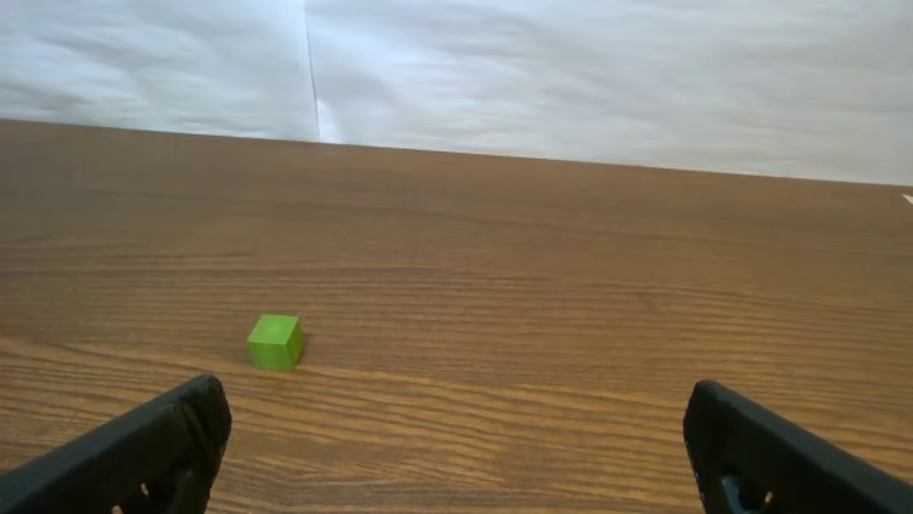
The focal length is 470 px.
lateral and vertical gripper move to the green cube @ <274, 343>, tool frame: left 12.3 centimeters / down 12.1 centimeters
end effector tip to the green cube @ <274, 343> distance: 24.4 centimeters
